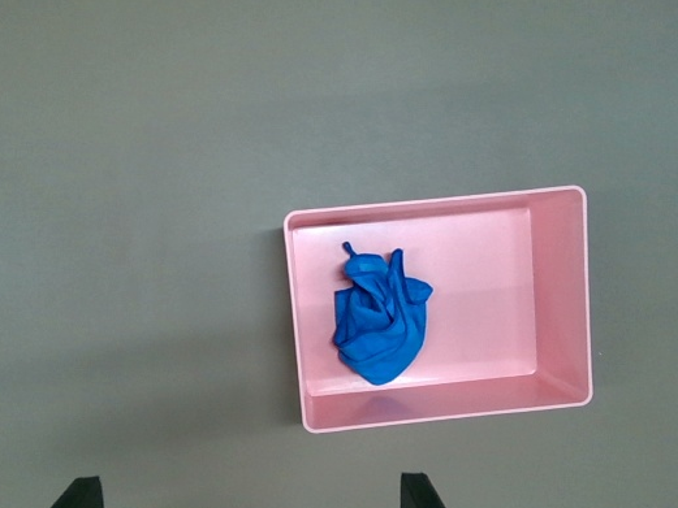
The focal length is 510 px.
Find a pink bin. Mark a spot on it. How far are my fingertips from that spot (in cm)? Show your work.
Where the fingertips would meet: pixel (252, 483), depth: about 16.4 cm
Pink bin: pixel (500, 256), depth: about 63.0 cm
Ahead = object depth - fingertip depth = 63.0 - 16.4 = 46.6 cm
Right of the fingertips: about 28.1 cm
Down from the fingertips: about -11.5 cm
Straight-line distance = sqrt(ahead^2 + right^2 + down^2) = sqrt(46.6^2 + 28.1^2 + (-11.5)^2) = 55.6 cm
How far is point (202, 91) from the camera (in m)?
0.603
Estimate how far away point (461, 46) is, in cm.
60.2
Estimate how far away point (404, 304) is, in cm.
60.4
